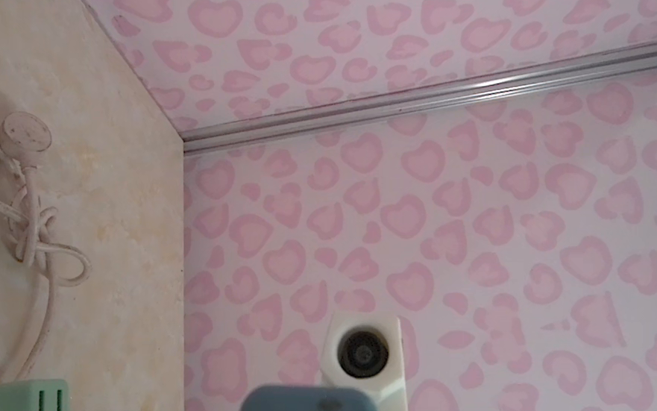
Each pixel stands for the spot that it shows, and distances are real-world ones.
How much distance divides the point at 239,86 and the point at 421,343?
0.470 meters

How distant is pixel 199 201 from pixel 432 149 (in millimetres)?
414

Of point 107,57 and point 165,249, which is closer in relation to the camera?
point 107,57

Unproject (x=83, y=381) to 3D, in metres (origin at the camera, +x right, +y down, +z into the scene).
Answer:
(-0.236, 0.159, 0.465)

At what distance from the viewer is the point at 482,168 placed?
843 mm

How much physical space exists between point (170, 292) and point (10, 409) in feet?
1.383

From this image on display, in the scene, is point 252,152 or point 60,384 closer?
point 60,384

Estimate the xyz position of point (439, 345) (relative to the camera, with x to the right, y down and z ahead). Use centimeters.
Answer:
(16.3, 19.7, 75.5)

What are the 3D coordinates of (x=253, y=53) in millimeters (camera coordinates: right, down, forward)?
(-114, -210, 741)

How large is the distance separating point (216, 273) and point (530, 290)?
1.627 feet

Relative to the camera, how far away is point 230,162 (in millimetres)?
897

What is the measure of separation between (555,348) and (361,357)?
62.3 cm

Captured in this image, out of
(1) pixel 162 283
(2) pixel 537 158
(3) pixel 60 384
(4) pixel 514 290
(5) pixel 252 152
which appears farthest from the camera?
(5) pixel 252 152

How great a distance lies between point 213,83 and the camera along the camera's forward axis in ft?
2.583

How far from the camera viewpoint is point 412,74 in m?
0.842

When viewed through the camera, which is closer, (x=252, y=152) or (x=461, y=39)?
(x=461, y=39)

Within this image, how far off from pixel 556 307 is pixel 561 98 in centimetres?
33.3

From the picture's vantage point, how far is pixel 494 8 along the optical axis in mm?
737

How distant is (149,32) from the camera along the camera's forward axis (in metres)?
0.674

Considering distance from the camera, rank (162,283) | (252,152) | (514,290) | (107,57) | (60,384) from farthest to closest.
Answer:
(252,152) → (514,290) → (162,283) → (107,57) → (60,384)

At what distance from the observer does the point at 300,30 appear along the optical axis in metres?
0.718

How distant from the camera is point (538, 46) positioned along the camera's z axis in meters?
0.822

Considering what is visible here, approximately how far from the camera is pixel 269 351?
0.774m
